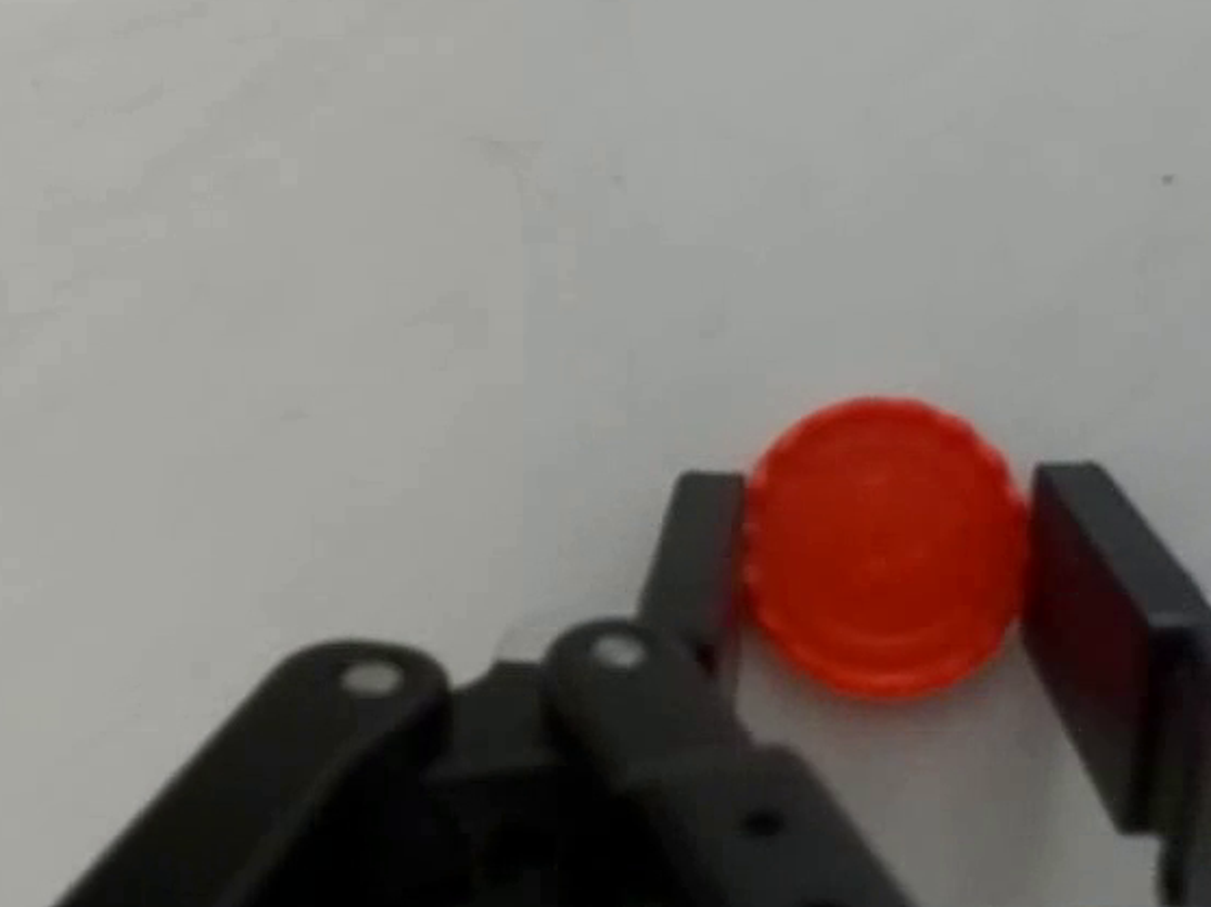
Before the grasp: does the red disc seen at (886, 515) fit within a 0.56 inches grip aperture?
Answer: No
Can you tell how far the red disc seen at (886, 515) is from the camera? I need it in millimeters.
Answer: Approx. 165 millimeters
